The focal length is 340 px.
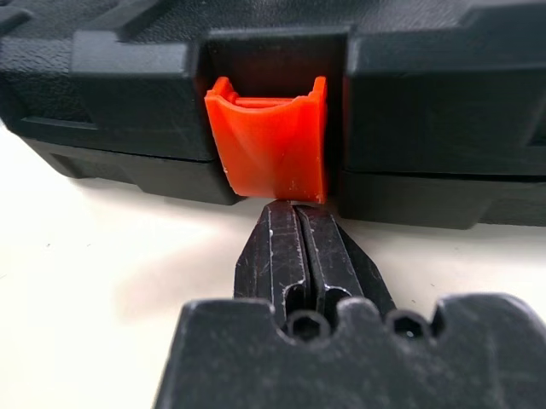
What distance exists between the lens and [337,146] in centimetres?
7.7

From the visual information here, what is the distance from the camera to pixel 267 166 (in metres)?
0.08

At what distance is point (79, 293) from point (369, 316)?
0.10 metres

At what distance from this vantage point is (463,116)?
0.200 feet

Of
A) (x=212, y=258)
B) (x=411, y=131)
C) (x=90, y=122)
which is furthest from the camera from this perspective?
(x=212, y=258)

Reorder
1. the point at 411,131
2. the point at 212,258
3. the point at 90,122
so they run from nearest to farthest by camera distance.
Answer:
1. the point at 411,131
2. the point at 90,122
3. the point at 212,258

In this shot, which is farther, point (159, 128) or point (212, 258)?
point (212, 258)

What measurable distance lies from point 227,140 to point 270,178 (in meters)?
0.01

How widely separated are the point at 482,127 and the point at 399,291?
4.7 centimetres

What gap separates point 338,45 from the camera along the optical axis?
64mm

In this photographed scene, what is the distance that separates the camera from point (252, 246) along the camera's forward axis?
73 mm

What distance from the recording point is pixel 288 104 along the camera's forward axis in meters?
0.06

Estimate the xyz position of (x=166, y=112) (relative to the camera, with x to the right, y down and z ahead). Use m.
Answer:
(-0.023, -0.020, 0.075)

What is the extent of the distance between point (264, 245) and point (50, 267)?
0.09m

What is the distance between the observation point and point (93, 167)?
130mm

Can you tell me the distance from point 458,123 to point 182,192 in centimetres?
8.3

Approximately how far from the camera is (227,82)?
73 millimetres

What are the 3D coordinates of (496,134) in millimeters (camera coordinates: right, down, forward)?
(42, -13, 62)

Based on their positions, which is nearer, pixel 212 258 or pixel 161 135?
pixel 161 135

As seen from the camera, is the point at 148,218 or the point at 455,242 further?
the point at 148,218

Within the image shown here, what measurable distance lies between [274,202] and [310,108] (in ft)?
0.10

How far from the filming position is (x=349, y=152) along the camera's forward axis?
0.245ft

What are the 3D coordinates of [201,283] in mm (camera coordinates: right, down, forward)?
(-21, 25, 104)
